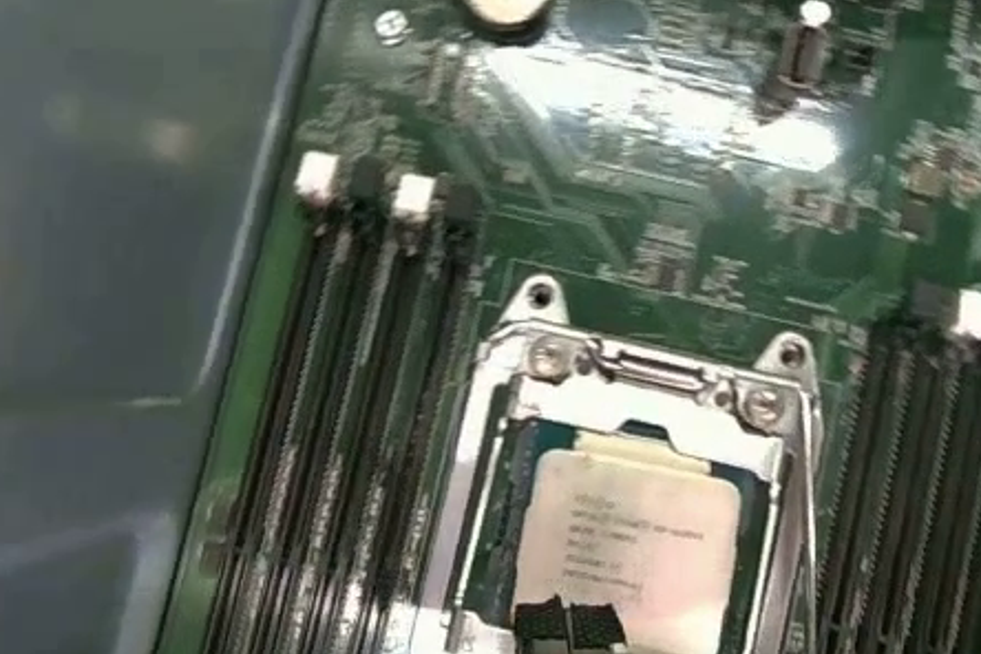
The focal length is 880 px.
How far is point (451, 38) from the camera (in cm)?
19.9
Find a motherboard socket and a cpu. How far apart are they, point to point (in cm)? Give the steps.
Motherboard socket: pixel (633, 374), depth ≈ 18.6 cm
Cpu: pixel (637, 542), depth ≈ 18.0 cm
Gap across the image ≈ 3.4 cm
Depth gap = 18.6 − 18.0 = 0.6 cm
Total distance = √(gap across the image² + depth gap²) = √(3.4² + 0.6²) = 3.5 cm
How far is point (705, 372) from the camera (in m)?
0.185
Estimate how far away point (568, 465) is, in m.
0.182
